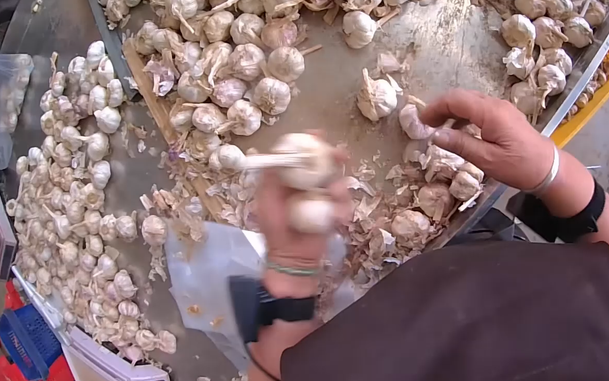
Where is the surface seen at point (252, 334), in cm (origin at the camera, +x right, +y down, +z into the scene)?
(-6.0, 14.9, 30.7)

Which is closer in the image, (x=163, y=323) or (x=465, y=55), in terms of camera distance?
(x=465, y=55)

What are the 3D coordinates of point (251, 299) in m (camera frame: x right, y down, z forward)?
(-0.058, 0.111, 0.312)

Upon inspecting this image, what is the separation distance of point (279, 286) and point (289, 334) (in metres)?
0.056

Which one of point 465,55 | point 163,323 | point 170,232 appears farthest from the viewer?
point 163,323

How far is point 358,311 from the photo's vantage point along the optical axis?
0.246 m

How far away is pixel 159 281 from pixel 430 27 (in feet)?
2.162

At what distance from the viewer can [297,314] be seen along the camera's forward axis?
1.109 ft

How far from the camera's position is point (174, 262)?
53.1 cm

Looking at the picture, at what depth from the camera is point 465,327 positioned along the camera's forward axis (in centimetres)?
17.8

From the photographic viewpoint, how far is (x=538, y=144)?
20.5 centimetres

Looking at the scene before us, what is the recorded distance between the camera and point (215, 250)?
48.9 cm

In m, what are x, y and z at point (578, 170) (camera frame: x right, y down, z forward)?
(0.241, -0.014, 0.204)

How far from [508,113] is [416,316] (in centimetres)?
17.8

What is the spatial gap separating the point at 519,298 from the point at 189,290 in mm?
517

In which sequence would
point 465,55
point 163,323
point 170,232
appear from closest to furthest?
1. point 465,55
2. point 170,232
3. point 163,323

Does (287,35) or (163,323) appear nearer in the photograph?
(287,35)

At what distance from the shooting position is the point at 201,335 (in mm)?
587

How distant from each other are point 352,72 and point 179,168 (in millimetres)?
314

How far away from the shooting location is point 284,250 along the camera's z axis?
0.329 m

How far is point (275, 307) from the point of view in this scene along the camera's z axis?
322 mm

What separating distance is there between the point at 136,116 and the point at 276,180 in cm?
40.4
